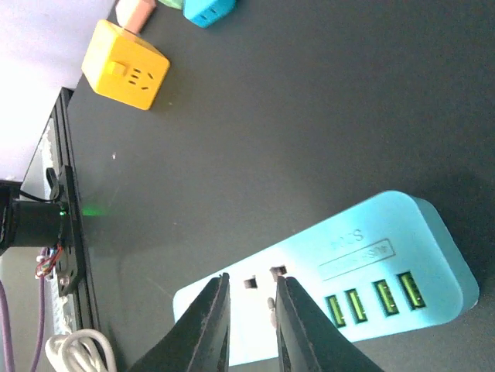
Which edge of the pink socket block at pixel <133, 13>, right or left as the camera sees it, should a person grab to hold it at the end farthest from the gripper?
left
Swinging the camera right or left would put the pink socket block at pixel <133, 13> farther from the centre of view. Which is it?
right
